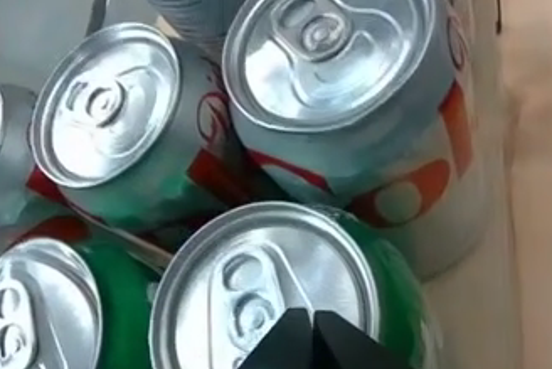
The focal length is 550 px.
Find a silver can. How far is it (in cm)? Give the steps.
Position in the image: (345, 49)
Endpoints: (240, 132), (465, 99)
Apparent size = sqrt((465 - 240)^2 + (132 - 99)^2) = 227 px
Real size ≈ 5.6 cm
Depth = focal length * real size / apparent size = 550 * 5.6 / 227 = 13.6 cm
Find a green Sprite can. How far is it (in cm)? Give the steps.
Position in the image: (281, 256)
Endpoints: (152, 324), (413, 276)
Apparent size = sqrt((413 - 152)^2 + (324 - 276)^2) = 265 px
Real size ≈ 6.1 cm
Depth = focal length * real size / apparent size = 550 * 6.1 / 265 = 12.7 cm
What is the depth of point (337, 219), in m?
0.12
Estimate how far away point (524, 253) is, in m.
0.35
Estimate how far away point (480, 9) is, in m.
0.26
